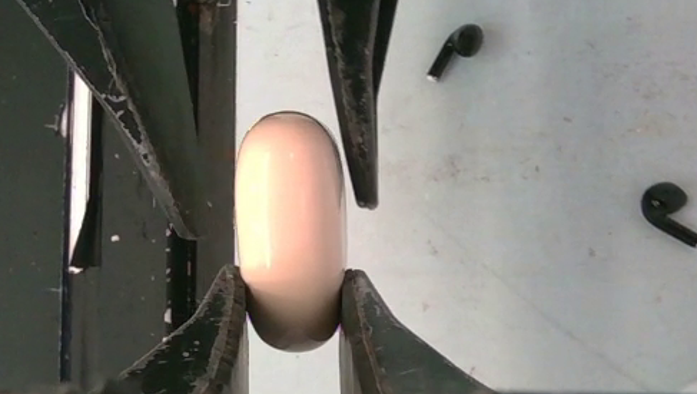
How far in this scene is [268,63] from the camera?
31.4 centimetres

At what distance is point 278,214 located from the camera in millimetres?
124

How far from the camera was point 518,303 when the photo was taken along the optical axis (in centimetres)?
28.3

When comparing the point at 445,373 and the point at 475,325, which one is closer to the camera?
the point at 445,373

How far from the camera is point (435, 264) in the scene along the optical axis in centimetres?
29.1

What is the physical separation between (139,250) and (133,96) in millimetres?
198

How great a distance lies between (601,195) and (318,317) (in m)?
0.197

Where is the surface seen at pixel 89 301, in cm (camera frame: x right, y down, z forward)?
(-13.6, 5.5, 31.3)

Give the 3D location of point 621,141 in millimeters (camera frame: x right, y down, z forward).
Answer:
(121, -25, 283)

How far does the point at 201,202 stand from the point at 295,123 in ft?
0.134

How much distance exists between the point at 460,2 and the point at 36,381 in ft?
0.950

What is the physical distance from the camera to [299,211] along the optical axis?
0.409 feet

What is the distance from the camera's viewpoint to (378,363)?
88 millimetres

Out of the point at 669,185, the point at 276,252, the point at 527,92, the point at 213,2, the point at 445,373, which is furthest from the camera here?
the point at 213,2

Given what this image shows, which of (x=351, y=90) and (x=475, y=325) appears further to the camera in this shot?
(x=475, y=325)

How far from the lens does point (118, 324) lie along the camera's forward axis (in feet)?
1.015

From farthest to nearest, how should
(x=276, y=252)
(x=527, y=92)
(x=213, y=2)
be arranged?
1. (x=213, y=2)
2. (x=527, y=92)
3. (x=276, y=252)

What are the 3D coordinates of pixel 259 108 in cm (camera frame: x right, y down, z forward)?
(-4.6, -4.5, 31.2)

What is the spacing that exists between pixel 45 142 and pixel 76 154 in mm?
21

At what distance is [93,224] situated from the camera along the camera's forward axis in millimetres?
317

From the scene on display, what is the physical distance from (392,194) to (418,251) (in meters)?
0.030

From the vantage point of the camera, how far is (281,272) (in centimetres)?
12.3

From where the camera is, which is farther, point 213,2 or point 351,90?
point 213,2
